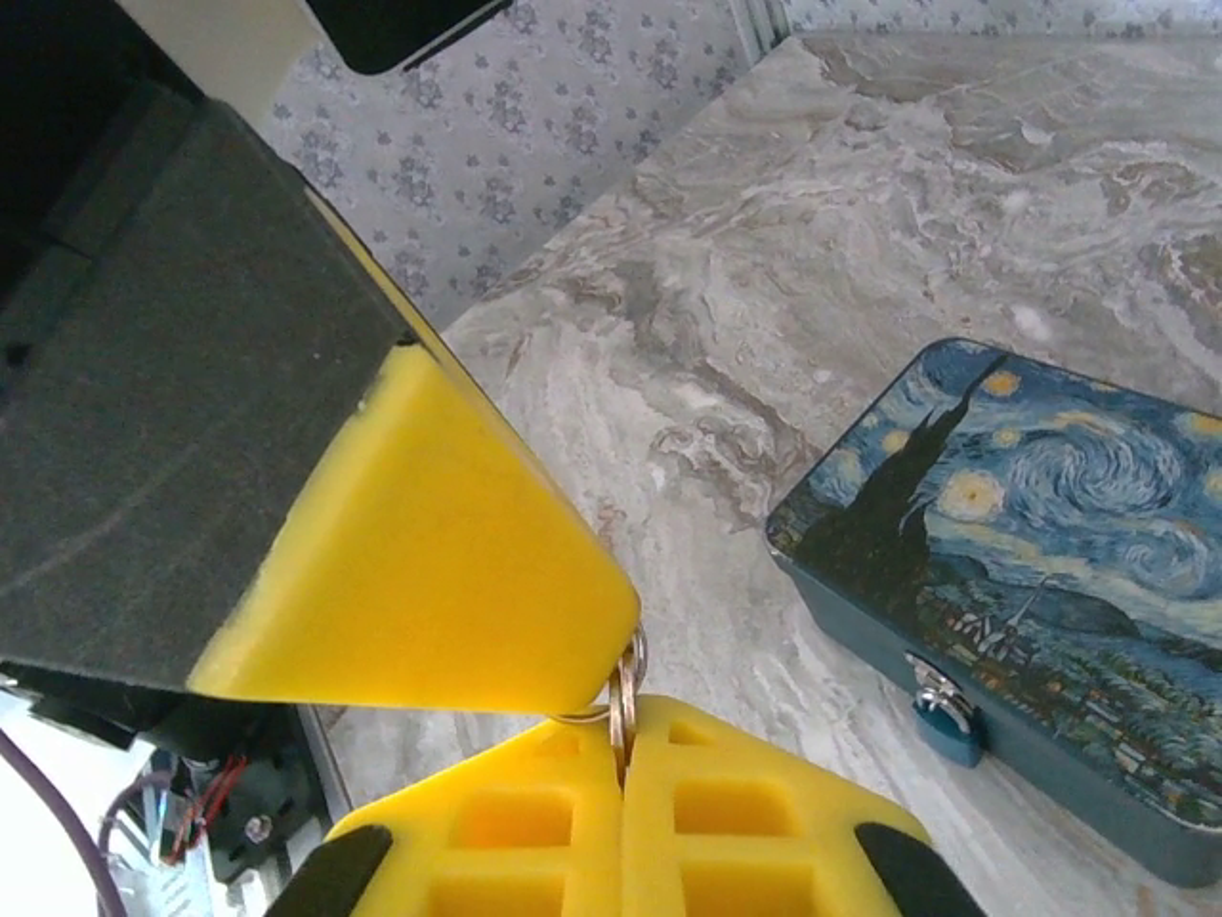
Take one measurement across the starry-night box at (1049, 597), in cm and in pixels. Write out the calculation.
Physical size ≈ 15.3 cm
Edge pixels: (957, 763), (1160, 399)
Size in the image = √((1160 - 957)² + (763 - 399)²) = 417 px
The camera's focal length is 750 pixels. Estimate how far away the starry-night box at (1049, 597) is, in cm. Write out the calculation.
Depth = focal length · physical size / size in the image = 750 · 15.3 / 417 = 27.5 cm
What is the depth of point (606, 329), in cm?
57.7
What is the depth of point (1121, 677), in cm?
21.9
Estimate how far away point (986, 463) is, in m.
0.28
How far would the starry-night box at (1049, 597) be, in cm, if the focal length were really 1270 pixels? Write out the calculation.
Depth = focal length · physical size / size in the image = 1270 · 15.3 / 417 = 46.6 cm
